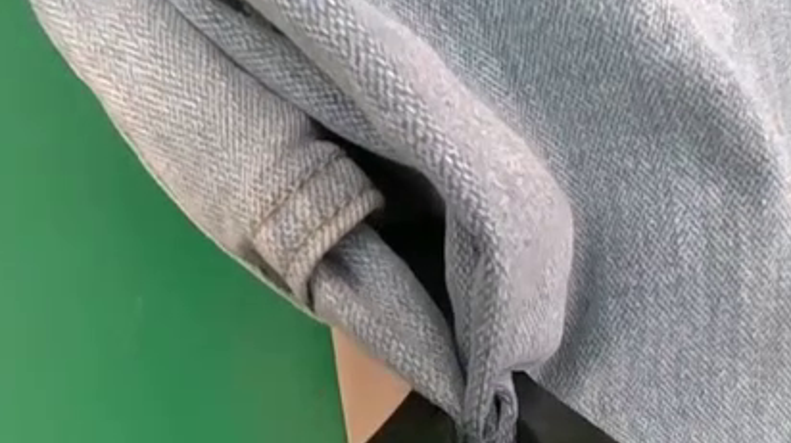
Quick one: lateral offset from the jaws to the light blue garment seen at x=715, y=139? 0.050 metres to the right
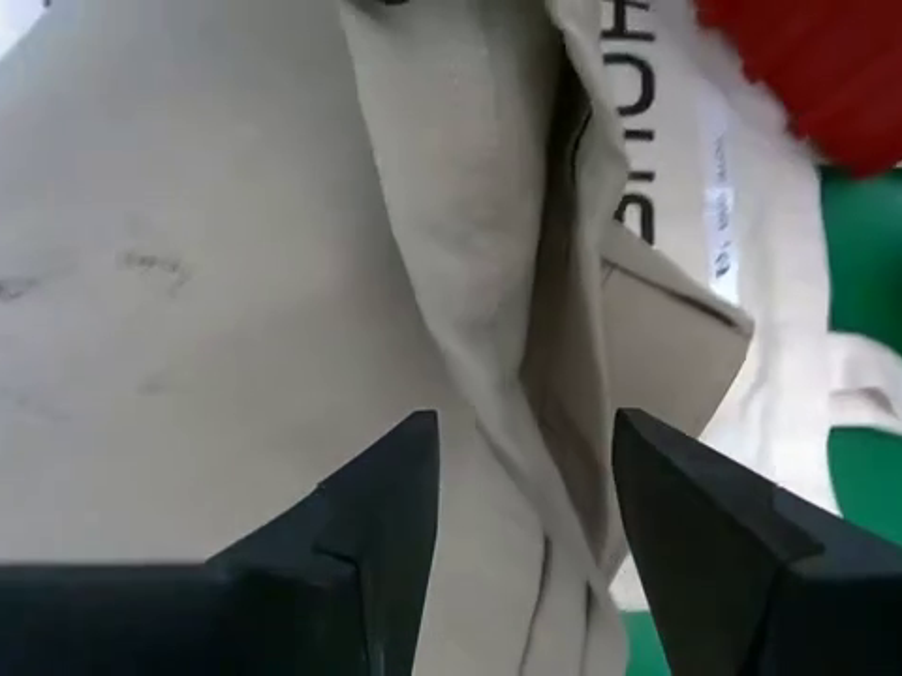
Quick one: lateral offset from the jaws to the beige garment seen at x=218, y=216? 0.096 metres to the left
